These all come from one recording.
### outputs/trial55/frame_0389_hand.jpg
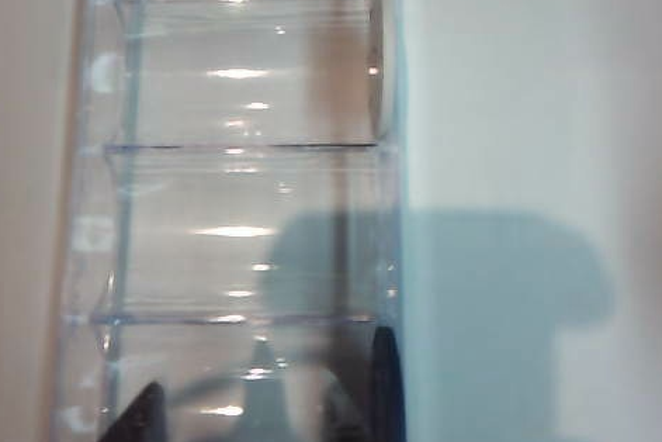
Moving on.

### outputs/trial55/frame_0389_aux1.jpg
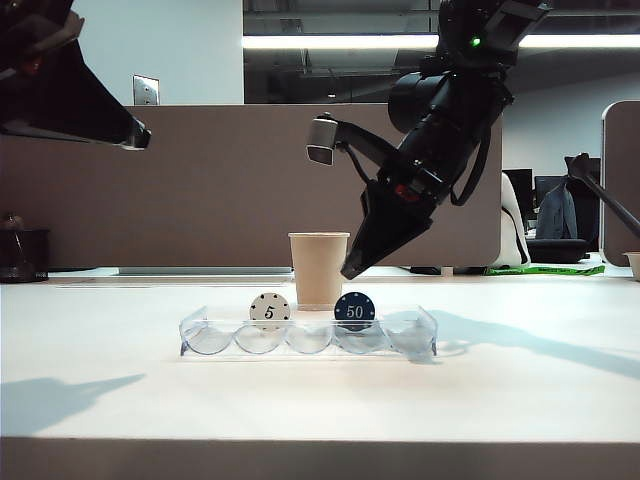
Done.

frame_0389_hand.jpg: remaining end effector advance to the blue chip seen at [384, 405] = 25 millimetres
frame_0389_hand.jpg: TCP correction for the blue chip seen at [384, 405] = Right: 25 millimetres, down: 40 millimetres
